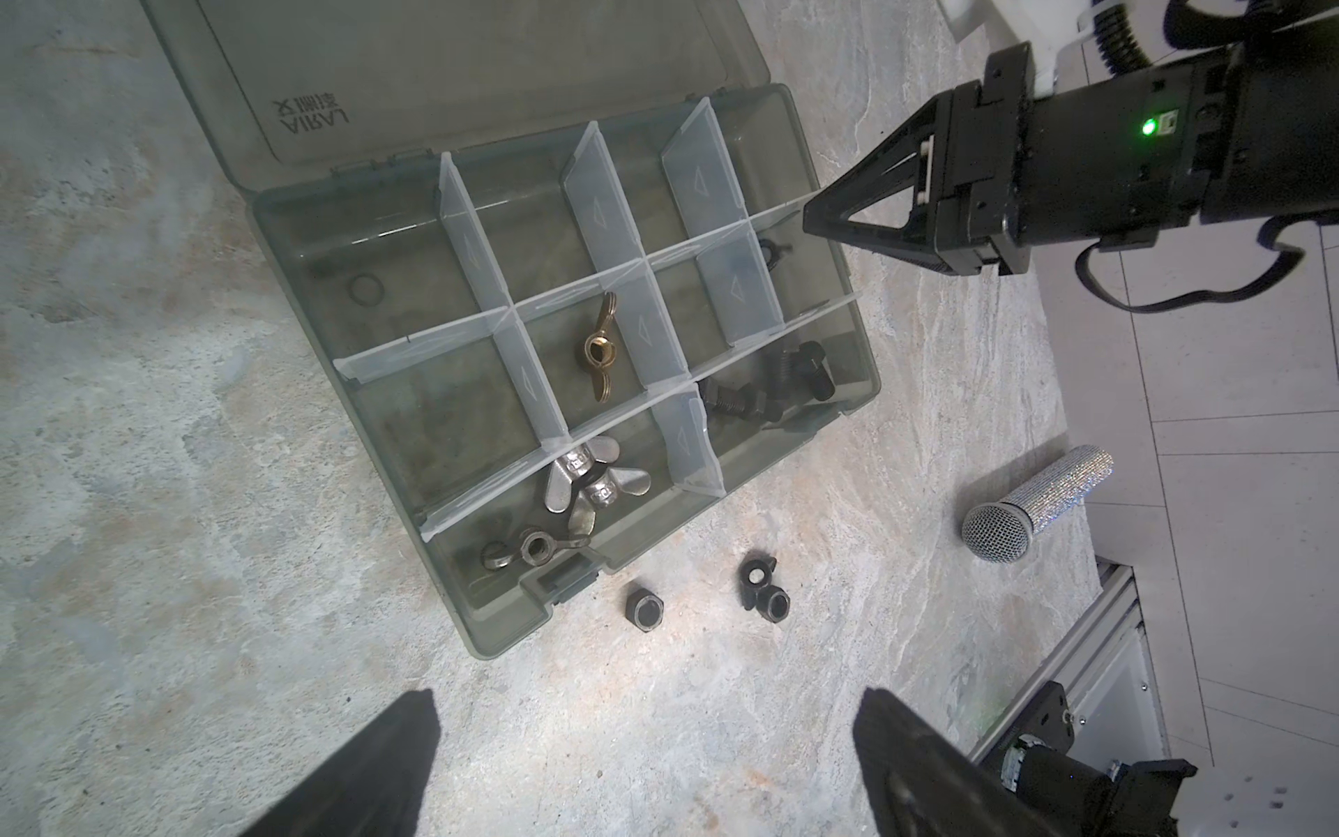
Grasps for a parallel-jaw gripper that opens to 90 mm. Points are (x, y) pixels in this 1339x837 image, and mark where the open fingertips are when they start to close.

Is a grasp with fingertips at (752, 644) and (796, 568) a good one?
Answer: Yes

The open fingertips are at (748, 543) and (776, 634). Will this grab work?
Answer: Yes

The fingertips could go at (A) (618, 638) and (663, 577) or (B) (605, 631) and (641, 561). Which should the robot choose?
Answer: A

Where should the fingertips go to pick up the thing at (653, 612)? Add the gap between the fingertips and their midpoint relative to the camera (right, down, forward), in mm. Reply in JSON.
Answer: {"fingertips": [[618, 590], [665, 624]], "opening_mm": 41, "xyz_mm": [-4, 95, 292]}

